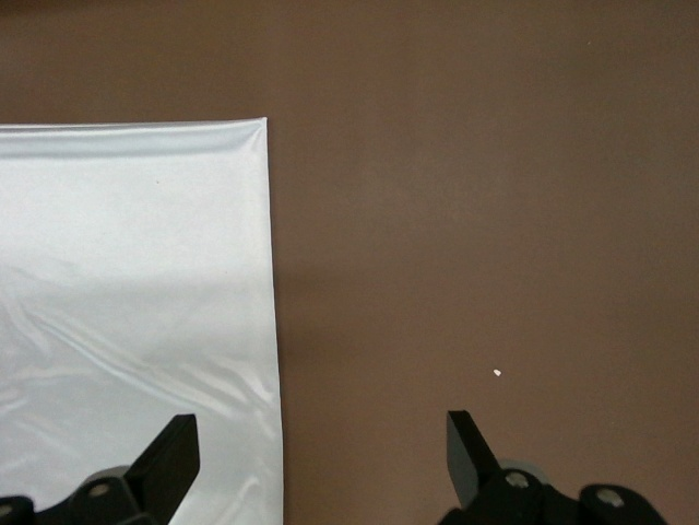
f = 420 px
Q1. depth of point column 320, row 144
Report lengths in centimetres.
A1. approx. 51.9 cm

Q2. what depth is the small white crumb at column 497, row 373 at
Report lengths in centimetres.
A2. approx. 53.0 cm

Q3. Would you say point column 394, row 176 lies more than 100 cm from where the camera is? (Y/N)
A3. N

Q4. Say the depth of point column 575, row 365. Report lengths in centimetres.
A4. approx. 52.5 cm

Q5. What's the range from the camera to point column 497, row 51 (centimetres)?
A5. approx. 52.0 cm

Q6. Can you measure point column 320, row 144 to the small white crumb at column 497, row 373 (centimetres)?
A6. approx. 36.0 cm

Q7. Need depth of point column 364, row 19 from the camera. Report lengths in centimetres.
A7. approx. 52.2 cm

Q8. From this vantage point, how far off is point column 418, row 168 (centimetres)?
A8. approx. 52.0 cm

